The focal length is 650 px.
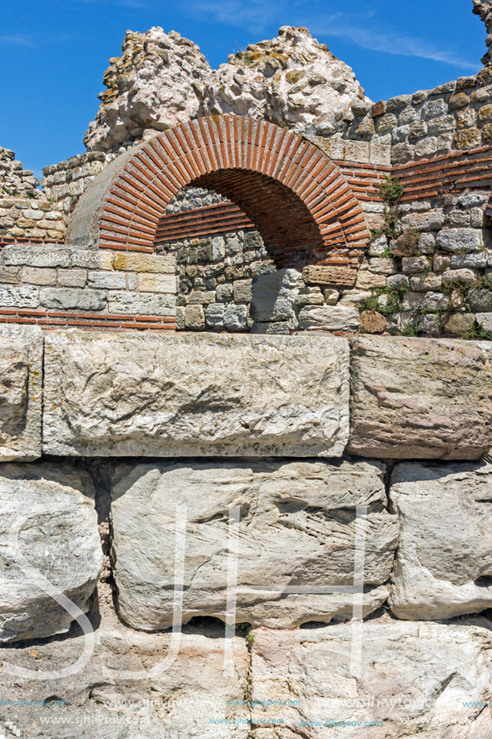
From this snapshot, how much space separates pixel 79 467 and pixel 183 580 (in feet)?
1.60

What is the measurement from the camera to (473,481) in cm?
234

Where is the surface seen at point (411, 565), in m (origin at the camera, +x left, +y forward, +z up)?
(-0.57, 2.22, -0.67)

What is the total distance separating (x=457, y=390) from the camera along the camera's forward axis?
7.29 feet

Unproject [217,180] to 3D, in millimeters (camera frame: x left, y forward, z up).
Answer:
(320, 7387, 2139)

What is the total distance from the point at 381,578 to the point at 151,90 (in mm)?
8526

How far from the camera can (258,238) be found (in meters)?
8.95

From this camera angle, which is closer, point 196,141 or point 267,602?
point 267,602

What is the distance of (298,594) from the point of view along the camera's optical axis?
2.14 meters

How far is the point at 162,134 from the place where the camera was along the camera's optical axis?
6535mm

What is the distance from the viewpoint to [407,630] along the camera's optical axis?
222cm

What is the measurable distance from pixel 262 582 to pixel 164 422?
0.61 metres

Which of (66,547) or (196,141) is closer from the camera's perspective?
(66,547)

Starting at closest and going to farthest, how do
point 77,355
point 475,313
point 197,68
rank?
point 77,355
point 475,313
point 197,68

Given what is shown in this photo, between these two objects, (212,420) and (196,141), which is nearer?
(212,420)

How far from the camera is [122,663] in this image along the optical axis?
195 centimetres

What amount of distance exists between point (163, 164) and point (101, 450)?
203 inches

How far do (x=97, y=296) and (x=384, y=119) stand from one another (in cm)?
401

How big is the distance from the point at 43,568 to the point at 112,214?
4.76 metres

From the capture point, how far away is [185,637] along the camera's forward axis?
2.06 metres

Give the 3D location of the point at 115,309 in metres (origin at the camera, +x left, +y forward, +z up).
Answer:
(1.15, 5.73, 0.53)

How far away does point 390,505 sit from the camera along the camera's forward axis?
229 centimetres

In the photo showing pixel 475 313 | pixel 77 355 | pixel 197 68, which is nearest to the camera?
pixel 77 355
